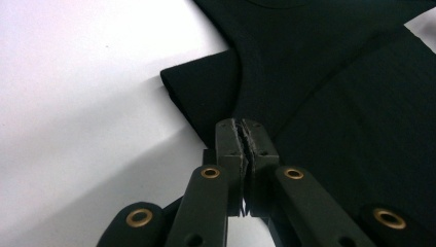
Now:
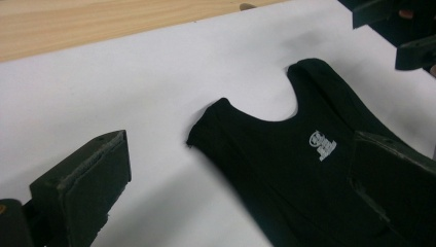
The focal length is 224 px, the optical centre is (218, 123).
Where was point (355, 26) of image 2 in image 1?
out of view
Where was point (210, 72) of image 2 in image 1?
out of view
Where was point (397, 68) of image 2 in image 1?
out of view
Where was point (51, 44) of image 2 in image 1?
out of view
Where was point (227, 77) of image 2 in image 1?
out of view
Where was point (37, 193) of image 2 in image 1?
on the gripper
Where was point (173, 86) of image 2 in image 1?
out of view
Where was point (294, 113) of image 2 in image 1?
out of view
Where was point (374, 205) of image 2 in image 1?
on the gripper
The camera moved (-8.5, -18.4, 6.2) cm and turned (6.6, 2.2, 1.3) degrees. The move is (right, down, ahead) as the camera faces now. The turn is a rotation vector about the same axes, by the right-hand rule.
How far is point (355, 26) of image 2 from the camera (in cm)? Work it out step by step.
Same point in image 1: out of view, so can't triangulate
Estimated depth ≈ 27.2 cm
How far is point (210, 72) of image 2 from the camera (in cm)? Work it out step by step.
Same point in image 1: out of view, so can't triangulate
Estimated depth ≈ 21.8 cm
